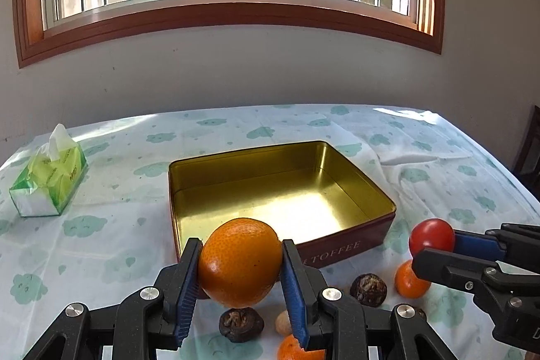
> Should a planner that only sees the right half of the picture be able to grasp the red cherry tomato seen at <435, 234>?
yes
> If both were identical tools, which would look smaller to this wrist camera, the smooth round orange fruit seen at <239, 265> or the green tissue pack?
the green tissue pack
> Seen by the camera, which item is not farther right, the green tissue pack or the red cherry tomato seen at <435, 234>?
the green tissue pack
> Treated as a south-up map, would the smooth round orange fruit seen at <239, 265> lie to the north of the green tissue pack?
yes
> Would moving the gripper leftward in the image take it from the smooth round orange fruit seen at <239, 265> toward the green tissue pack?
yes
